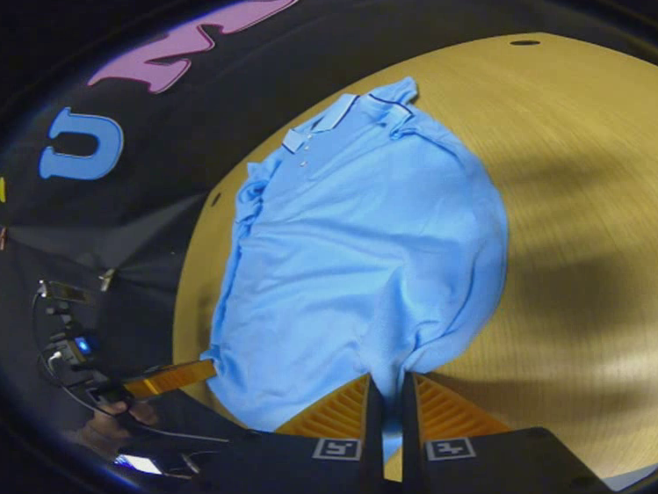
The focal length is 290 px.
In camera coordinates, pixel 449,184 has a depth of 20.0 cm.
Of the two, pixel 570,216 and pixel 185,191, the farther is pixel 185,191.
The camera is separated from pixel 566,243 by 11.5 cm.
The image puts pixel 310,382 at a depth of 20.7 cm.
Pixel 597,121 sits 11.5 cm from the camera.
